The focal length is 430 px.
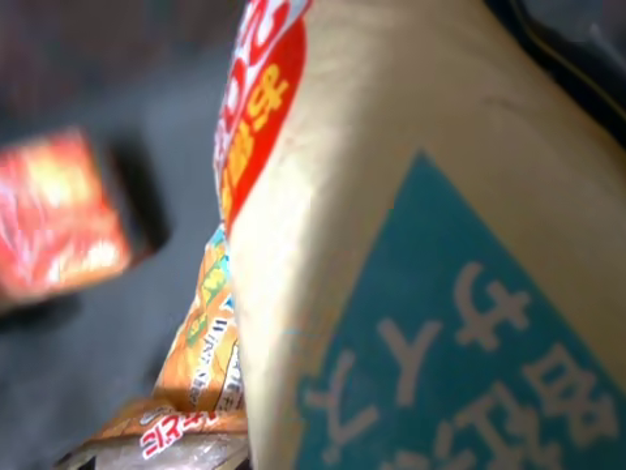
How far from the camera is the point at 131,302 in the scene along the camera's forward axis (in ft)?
0.636

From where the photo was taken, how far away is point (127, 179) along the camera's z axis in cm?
18.8

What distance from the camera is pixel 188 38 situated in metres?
0.172

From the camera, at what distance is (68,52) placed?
159 millimetres

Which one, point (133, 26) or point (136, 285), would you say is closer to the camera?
point (133, 26)

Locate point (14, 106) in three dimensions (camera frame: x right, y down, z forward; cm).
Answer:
(-11.4, -4.9, 17.4)

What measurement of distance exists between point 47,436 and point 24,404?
18 millimetres

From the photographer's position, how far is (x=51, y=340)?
196 millimetres

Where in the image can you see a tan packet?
(457, 248)

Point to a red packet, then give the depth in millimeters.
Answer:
(33, 216), 168 millimeters

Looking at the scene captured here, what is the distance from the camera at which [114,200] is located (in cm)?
17.3

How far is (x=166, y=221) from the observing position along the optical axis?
19.1 cm

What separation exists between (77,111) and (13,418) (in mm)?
136

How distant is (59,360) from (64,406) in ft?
0.068

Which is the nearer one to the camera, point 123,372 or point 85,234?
point 85,234

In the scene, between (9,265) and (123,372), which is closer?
(9,265)

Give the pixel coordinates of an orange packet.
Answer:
(202, 353)

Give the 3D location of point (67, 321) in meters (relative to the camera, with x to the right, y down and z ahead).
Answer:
(-0.106, 0.038, 0.195)

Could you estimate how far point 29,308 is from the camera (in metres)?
0.195
